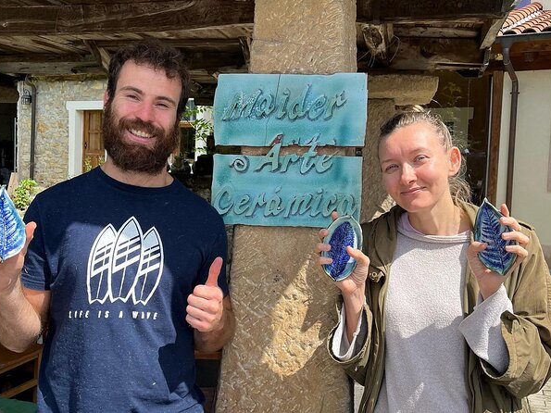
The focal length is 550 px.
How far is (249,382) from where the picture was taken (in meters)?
2.02

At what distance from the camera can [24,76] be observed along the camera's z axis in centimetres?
602

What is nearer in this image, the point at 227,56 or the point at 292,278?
the point at 292,278

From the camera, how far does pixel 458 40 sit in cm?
415

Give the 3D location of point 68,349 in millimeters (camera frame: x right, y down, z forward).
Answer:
(-593, 411, 1568)

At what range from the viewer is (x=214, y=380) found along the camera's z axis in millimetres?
3894

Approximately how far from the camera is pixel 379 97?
4762 mm

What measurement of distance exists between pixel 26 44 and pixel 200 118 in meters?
7.14

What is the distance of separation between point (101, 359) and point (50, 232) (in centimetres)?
40

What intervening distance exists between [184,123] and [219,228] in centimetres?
1015

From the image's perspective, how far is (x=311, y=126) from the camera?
198 centimetres

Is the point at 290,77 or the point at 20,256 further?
the point at 290,77

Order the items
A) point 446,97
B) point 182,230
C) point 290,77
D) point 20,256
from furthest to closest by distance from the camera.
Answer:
point 446,97, point 290,77, point 182,230, point 20,256

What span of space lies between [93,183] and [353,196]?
2.90ft

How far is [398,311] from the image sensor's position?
1.62m

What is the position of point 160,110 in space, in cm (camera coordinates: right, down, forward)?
(-36, -30, 174)

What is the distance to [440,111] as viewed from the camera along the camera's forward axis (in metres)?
9.49

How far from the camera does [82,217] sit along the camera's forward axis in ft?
5.34

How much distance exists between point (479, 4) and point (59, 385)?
8.74 feet

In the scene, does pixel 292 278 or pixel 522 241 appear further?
pixel 292 278

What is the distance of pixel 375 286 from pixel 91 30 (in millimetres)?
2470

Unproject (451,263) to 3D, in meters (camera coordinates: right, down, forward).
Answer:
(0.52, 0.17, 1.64)

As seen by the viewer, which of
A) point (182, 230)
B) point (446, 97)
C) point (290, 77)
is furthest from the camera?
point (446, 97)
